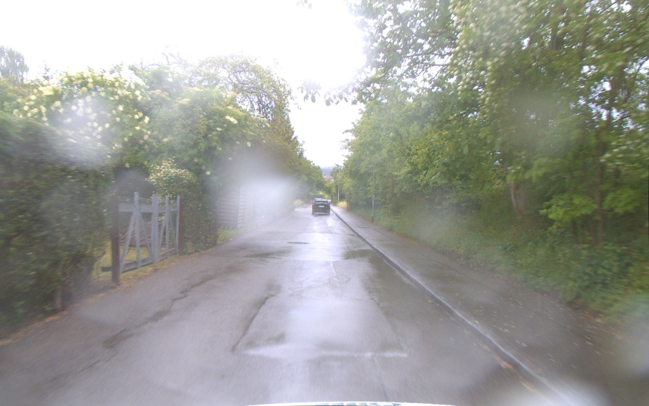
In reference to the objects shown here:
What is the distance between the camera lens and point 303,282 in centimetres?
1034

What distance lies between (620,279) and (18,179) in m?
7.15

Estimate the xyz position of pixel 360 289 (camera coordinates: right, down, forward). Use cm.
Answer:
(53, 149, 948)

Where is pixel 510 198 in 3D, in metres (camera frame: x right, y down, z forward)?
(4.49, -0.03, 13.58)

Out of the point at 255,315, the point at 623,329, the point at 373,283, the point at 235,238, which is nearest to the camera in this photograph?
the point at 623,329

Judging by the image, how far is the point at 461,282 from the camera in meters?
9.75

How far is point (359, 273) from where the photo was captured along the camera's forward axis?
1186 cm

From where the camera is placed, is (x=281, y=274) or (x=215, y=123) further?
(x=215, y=123)

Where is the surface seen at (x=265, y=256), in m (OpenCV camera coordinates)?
(-1.72, 1.45, 14.55)

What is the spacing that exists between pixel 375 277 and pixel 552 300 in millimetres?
3911

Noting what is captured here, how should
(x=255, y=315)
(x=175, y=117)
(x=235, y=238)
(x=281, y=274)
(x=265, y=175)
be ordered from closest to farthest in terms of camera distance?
(x=255, y=315)
(x=281, y=274)
(x=175, y=117)
(x=235, y=238)
(x=265, y=175)

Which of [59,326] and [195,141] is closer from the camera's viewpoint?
[59,326]

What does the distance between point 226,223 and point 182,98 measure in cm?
840

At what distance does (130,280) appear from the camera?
9648mm

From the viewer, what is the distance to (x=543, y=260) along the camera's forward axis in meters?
9.02

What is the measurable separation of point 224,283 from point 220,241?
31.2 feet

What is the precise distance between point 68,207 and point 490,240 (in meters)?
9.21

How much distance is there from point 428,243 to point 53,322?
42.4 ft

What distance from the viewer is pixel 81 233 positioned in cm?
745

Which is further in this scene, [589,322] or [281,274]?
[281,274]

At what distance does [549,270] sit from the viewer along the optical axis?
8.74m

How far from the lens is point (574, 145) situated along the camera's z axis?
24.0ft

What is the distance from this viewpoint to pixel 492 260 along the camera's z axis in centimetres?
1141
